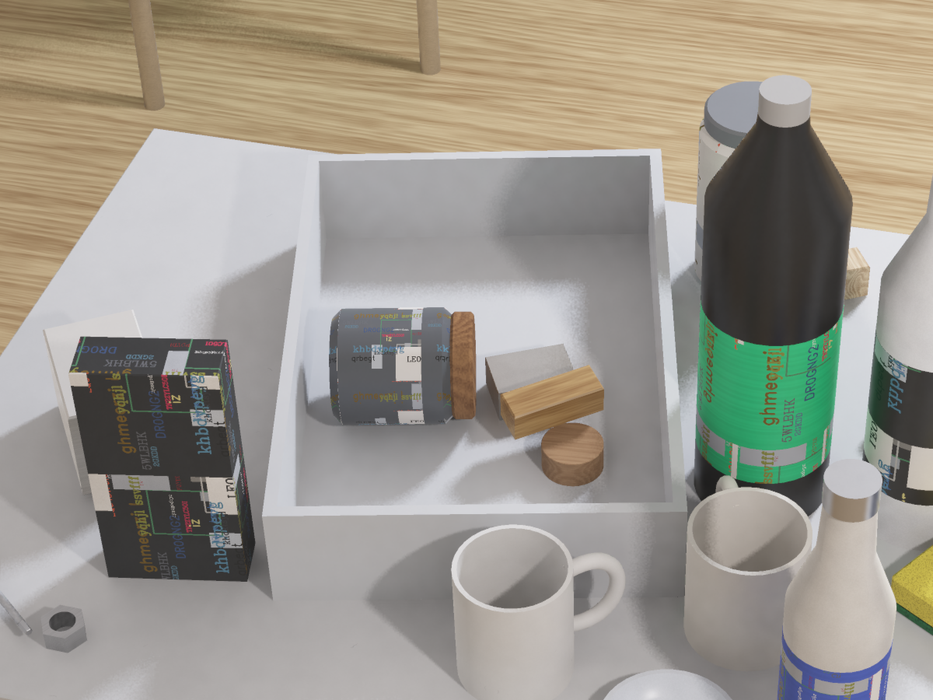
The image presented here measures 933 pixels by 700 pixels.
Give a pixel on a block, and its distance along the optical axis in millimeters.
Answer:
(552,402), 1511 millimeters

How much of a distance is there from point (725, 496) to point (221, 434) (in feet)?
1.01

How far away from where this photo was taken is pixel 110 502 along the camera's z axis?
4.663 ft

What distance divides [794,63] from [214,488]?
73.91 inches

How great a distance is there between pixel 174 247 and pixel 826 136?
144.8cm

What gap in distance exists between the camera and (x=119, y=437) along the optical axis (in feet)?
4.54

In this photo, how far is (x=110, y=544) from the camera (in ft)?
4.74

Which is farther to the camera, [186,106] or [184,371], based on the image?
[186,106]

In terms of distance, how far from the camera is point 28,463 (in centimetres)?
155.3

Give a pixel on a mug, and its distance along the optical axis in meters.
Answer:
(528, 635), 1.329 meters

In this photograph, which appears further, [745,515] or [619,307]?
[619,307]

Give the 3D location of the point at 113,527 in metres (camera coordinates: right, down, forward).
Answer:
(-0.223, 0.112, 1.436)

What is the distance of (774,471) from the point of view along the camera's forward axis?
144.6 centimetres

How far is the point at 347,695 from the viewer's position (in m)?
1.38

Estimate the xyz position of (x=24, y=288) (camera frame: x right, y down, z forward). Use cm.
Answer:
(-54.3, -7.5, 280.2)

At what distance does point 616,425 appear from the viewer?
5.102 ft

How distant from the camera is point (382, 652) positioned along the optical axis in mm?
1410

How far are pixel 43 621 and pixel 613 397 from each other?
1.377 feet
